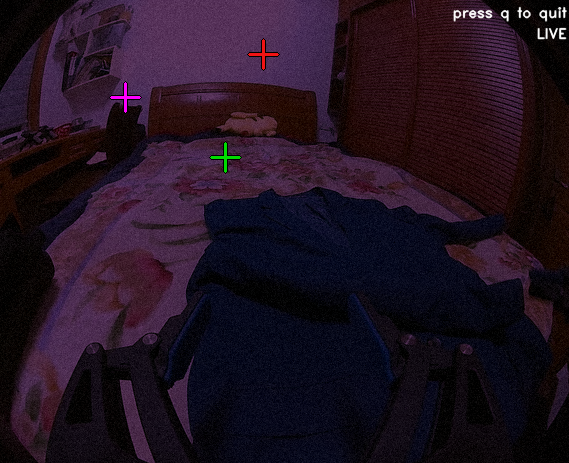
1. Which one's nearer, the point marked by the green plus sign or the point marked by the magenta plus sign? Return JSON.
{"result": "point marked by the green plus sign"}
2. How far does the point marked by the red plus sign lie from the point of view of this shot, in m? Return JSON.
{"result_m": 1.336}
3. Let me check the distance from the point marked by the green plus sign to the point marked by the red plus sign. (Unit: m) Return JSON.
{"result_m": 1.202}
